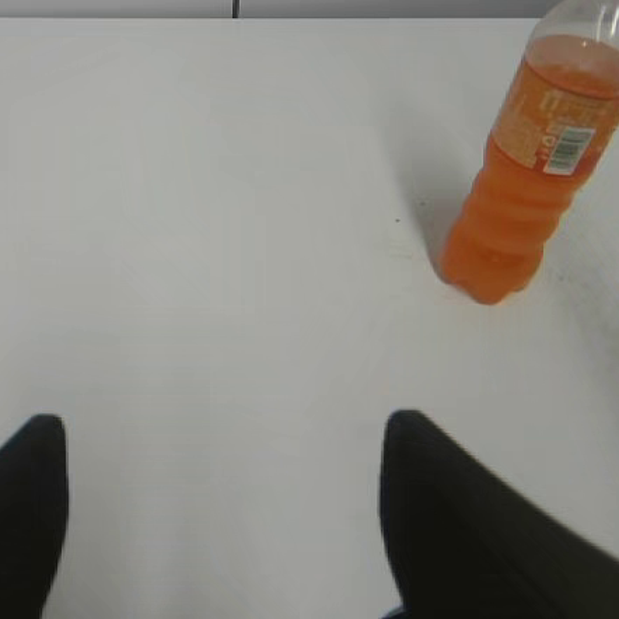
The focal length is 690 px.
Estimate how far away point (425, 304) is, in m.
0.451
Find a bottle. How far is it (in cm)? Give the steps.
Pixel: (531, 178)
Endpoints: (508, 91), (607, 146)
Apparent size = sqrt((607 - 508)^2 + (146 - 91)^2) = 113 px
Physical size: about 6.0 cm
Distance from the camera = focal length * physical size / apparent size = 690 * 6.0 / 113 = 36.6 cm
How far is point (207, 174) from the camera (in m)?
0.537
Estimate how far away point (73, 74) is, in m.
0.626
